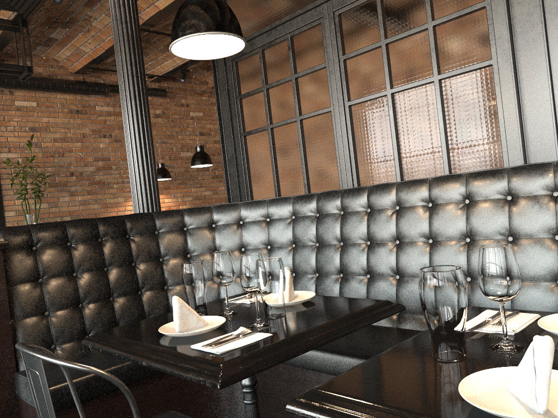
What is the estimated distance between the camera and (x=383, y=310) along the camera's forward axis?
1.73m

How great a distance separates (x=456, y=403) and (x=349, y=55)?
8.56ft

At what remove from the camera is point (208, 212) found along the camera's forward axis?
311 centimetres

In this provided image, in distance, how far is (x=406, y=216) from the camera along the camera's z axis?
238 centimetres

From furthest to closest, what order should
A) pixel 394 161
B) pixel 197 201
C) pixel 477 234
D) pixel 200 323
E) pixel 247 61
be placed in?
pixel 197 201 → pixel 247 61 → pixel 394 161 → pixel 477 234 → pixel 200 323

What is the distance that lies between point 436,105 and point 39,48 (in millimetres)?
5959

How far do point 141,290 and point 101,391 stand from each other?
0.79 meters

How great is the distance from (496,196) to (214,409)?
5.78ft

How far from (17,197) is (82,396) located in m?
4.99

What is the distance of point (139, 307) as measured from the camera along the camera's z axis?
2.83m

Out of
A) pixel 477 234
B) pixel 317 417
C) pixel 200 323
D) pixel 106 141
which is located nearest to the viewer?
pixel 317 417

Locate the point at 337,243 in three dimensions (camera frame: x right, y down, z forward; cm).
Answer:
(32, 19, 270)

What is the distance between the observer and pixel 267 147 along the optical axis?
12.3ft

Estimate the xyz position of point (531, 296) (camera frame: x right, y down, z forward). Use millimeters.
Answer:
(1006, 349, 1929)

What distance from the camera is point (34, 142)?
6812 mm

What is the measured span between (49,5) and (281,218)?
13.2ft

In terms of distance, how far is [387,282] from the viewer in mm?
2420

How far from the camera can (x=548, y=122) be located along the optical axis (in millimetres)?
2324

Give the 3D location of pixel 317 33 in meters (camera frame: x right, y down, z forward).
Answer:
(0.26, -1.20, 3.30)

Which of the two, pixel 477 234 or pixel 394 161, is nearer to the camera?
pixel 477 234

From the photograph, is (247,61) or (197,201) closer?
(247,61)

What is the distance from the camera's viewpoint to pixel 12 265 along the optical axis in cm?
245

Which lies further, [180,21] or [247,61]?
[247,61]
